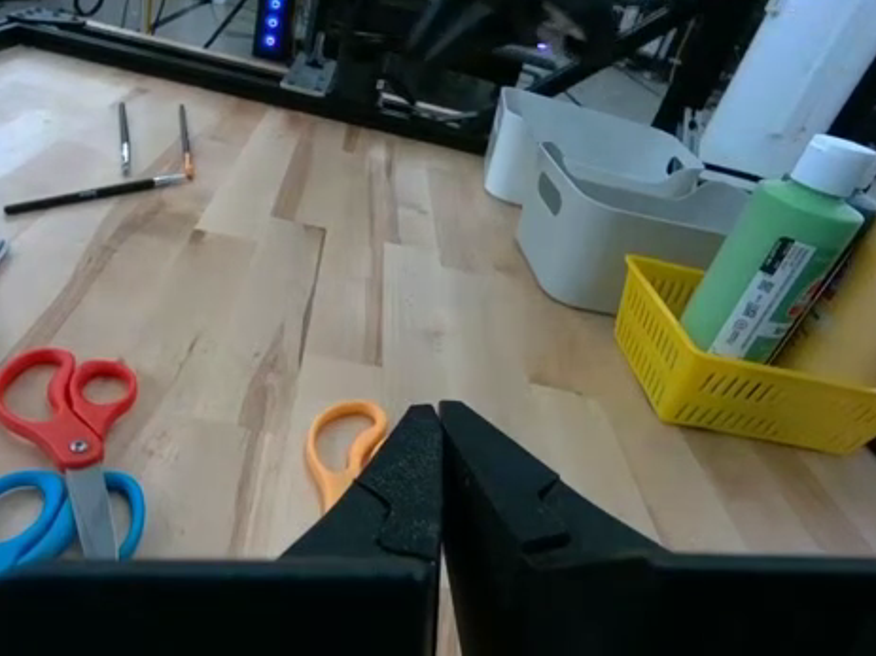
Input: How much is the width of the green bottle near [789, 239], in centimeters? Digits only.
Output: 4.8
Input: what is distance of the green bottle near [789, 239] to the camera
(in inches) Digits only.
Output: 11.4
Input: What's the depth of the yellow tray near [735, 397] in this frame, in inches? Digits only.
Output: 13.0
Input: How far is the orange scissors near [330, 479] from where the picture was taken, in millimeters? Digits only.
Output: 253
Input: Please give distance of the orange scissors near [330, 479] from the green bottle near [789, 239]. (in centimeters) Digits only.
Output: 24.4
